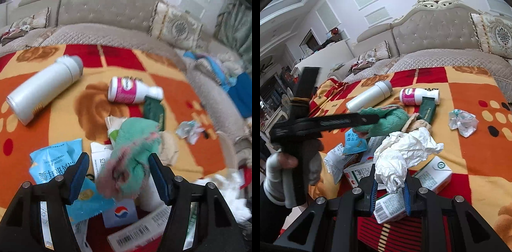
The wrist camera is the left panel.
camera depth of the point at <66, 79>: 192 mm
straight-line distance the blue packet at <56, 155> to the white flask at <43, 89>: 113 mm
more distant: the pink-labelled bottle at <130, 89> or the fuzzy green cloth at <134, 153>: The pink-labelled bottle
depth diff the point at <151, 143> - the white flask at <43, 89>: -44 mm
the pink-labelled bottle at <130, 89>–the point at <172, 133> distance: 123 mm
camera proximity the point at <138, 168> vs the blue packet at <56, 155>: The point at <138, 168>
